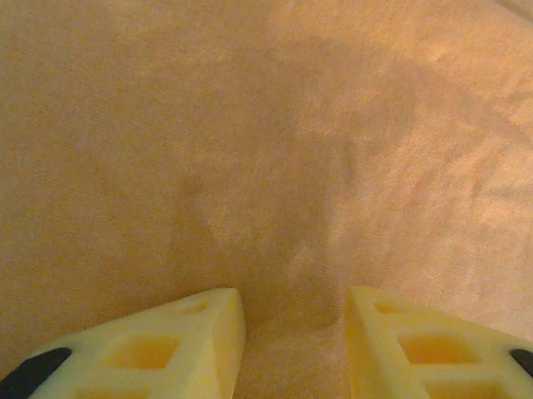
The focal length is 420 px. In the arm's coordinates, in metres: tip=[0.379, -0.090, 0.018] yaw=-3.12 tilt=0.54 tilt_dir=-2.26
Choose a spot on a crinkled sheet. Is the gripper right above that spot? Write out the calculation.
Crinkled sheet: at (248, 96)
Where the gripper would land: (282, 302)
Gap right in the image ≈ -0.008 m
Gap up in the image ≈ 0.047 m
Image right, in the arm's axes = (cos(yaw), sin(yaw)) = (cos(-3.12), sin(-3.12)) = (-1.000, -0.022)
Image up, in the arm's axes = (-sin(yaw), cos(yaw)) = (0.022, -1.000)
Move = gap right × image right + gap up × image up = -0.008 × (-1.000, -0.022) + 0.047 × (0.022, -1.000) = (0.009, -0.047) m
Goal = tip + move = (0.379, -0.090) + (0.009, -0.047) = (0.388, -0.137) m
Distance to move = √(0.009² + (-0.047)²) = 0.048 m
Lined up (within 0.02 m)? 0.048 ≥ 0.02, so no
